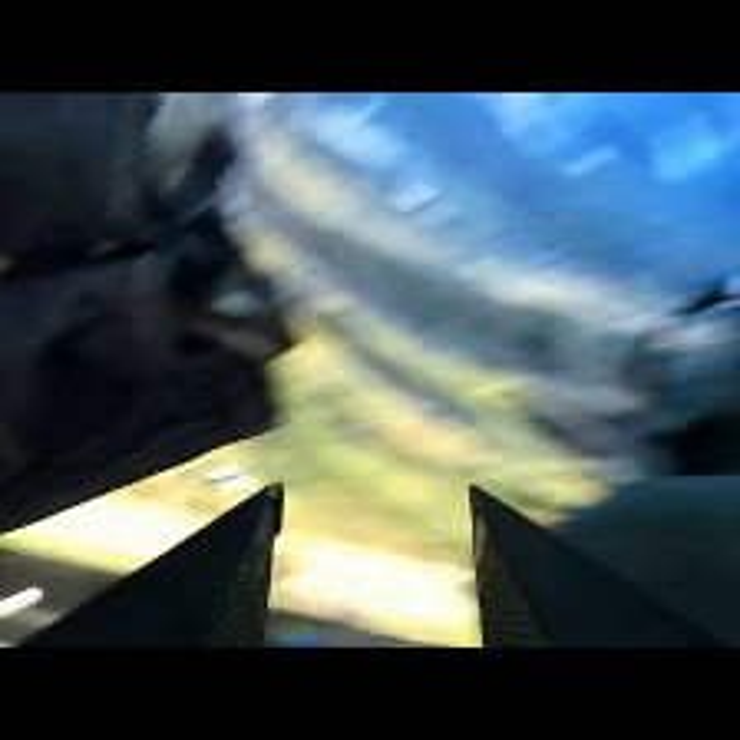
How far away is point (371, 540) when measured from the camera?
0.463m

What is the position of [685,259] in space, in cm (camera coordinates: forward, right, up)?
(41.7, 20.0, 8.3)

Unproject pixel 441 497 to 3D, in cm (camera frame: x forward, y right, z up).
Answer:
(45.3, 7.2, -5.2)

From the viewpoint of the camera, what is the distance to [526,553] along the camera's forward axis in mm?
139

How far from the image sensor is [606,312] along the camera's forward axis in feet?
1.400

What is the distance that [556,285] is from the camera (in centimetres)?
43.0

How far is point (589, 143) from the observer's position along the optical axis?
1.374ft

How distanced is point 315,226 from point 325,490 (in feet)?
0.526

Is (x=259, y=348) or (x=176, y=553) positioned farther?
(x=259, y=348)

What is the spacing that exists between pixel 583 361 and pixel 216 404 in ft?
0.712

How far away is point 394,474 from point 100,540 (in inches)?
7.70

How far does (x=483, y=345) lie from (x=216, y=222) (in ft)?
0.576

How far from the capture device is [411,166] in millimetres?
441

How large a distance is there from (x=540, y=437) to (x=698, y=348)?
0.322 ft

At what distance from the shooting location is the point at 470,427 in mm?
447

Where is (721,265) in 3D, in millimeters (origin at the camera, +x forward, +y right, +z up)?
(415, 218, 79)

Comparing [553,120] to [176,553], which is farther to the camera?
[553,120]

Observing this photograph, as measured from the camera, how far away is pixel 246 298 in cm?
46.0

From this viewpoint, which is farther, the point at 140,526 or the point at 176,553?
the point at 140,526

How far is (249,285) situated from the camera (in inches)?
18.08

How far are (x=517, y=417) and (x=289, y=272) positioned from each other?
161 mm
